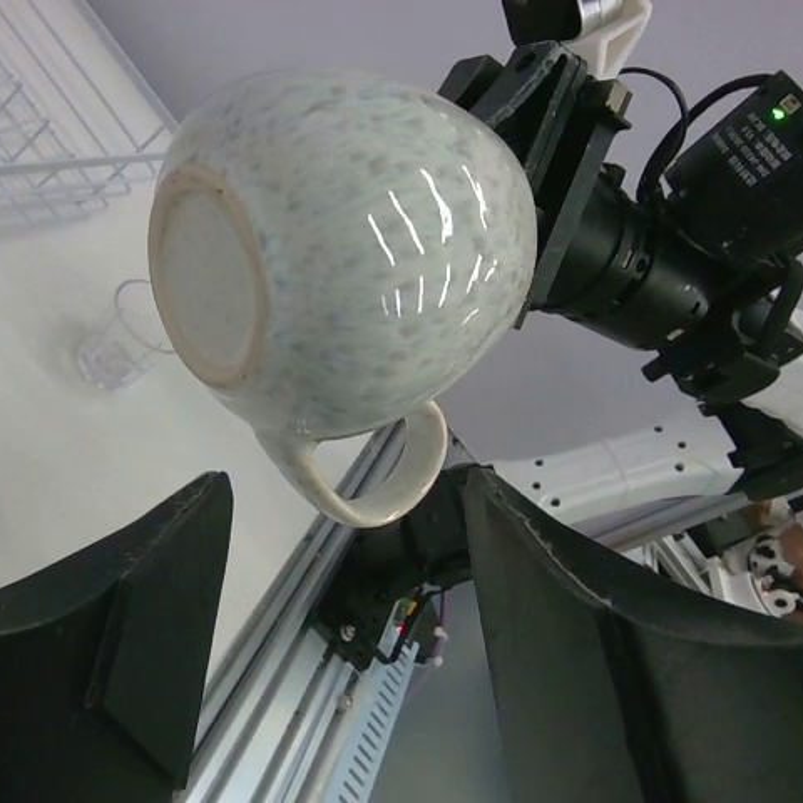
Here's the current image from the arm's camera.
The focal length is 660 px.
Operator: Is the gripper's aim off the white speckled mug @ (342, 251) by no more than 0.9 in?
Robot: no
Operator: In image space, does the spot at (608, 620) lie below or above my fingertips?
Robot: below
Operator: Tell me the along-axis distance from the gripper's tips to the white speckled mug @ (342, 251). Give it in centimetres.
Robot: 2.7 cm
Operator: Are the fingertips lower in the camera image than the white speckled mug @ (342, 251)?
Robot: yes
